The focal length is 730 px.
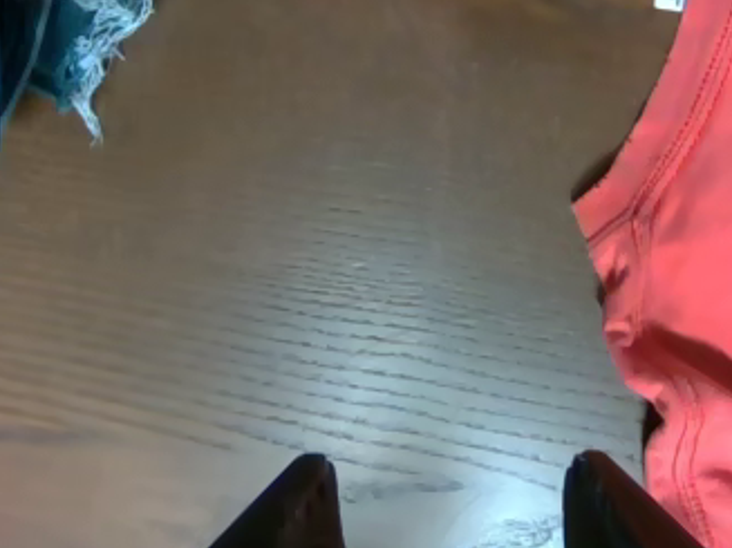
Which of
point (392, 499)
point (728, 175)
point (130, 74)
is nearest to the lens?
point (728, 175)

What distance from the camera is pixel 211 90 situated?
271 millimetres

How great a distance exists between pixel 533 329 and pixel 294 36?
14.0 centimetres

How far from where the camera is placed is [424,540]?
299 mm

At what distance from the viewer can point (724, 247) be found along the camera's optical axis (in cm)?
25.6

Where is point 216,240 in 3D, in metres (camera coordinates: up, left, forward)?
(0.013, 0.056, 0.283)

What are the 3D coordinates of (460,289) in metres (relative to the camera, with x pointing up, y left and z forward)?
(-0.006, -0.036, 0.274)

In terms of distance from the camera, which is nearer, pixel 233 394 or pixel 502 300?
pixel 502 300

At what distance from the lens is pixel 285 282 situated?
28.3cm

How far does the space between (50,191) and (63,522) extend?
136 millimetres

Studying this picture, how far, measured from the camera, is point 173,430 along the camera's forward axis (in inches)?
11.92

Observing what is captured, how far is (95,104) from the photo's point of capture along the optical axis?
0.911 feet

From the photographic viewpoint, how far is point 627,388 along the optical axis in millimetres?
274

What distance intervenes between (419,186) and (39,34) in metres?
0.14

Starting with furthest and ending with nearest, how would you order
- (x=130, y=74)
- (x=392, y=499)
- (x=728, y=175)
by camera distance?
(x=392, y=499), (x=130, y=74), (x=728, y=175)

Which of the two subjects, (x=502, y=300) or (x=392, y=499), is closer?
(x=502, y=300)

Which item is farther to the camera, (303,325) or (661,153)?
(303,325)

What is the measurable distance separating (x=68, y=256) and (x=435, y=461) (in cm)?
16.3

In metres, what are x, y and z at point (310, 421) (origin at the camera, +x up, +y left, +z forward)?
(-0.058, 0.021, 0.294)

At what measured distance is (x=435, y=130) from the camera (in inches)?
10.34

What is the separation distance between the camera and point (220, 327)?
29.1 centimetres

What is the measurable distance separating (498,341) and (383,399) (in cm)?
5.0

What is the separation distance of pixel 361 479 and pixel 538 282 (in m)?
0.11
